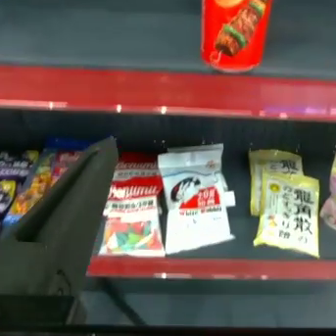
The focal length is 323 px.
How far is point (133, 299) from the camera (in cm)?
94.9
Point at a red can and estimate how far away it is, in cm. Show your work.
Pixel: (235, 22)
Opposite edges: (201, 27), (267, 27)
Size in pixels = 267 − 201 = 66 px
Actual size ≈ 6.3 cm
Distance = focal length × actual size / size in pixels = 323 × 6.3 / 66 = 30.8 cm
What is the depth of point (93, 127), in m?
0.763
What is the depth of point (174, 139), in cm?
79.0
